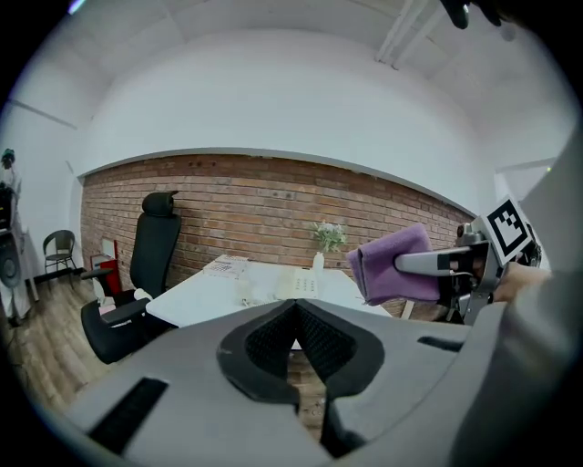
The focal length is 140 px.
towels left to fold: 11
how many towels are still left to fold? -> there are 11 towels left to fold.
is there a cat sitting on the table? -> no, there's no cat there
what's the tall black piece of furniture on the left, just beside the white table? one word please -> chair
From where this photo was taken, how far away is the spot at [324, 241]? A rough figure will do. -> 0.80 m
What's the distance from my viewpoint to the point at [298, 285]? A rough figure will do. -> 0.52 m
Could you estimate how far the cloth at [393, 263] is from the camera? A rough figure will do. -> 0.17 m
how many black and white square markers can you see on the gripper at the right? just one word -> one
